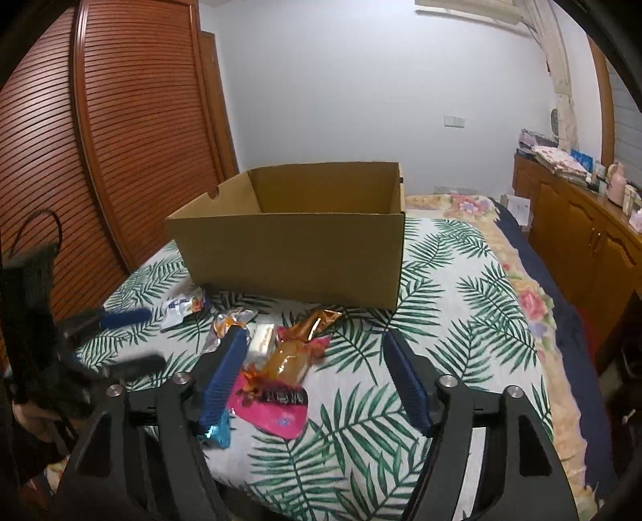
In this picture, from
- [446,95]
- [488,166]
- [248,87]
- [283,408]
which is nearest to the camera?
[283,408]

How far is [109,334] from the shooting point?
0.929 feet

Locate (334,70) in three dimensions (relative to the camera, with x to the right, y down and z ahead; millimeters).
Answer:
(156, -1557, 1514)

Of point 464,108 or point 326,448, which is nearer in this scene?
point 326,448

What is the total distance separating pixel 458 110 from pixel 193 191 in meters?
1.961

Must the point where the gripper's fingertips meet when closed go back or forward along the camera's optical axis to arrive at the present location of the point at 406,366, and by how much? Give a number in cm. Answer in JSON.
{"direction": "back", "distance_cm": 4.6}

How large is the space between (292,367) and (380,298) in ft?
0.417

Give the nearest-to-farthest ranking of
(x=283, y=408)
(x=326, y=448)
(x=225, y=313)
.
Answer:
(x=326, y=448) → (x=283, y=408) → (x=225, y=313)

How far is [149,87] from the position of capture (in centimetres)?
64.7

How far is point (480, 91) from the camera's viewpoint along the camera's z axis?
124.5cm

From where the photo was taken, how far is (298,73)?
1592 mm

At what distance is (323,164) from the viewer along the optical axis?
42.6cm

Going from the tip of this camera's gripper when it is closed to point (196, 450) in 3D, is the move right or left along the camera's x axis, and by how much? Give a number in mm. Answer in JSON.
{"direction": "left", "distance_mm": 33}

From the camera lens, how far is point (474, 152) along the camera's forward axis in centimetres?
157.5

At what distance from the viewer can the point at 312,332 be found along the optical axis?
0.247 meters

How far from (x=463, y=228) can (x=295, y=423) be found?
1.427ft

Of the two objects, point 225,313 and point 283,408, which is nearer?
point 283,408

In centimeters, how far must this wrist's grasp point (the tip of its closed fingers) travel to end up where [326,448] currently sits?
11.5

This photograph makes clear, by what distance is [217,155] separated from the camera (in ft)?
3.823

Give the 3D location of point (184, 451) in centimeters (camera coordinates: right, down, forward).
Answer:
(-3.4, 4.9, 4.4)

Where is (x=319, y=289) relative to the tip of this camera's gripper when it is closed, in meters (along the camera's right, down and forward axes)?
(0.005, -0.009, 0.158)

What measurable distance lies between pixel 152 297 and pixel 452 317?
450 mm

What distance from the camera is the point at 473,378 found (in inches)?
7.21

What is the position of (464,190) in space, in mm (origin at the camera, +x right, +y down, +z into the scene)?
(1312, -654, 1803)

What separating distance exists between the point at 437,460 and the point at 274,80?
233.5 centimetres

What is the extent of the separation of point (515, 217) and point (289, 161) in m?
1.991
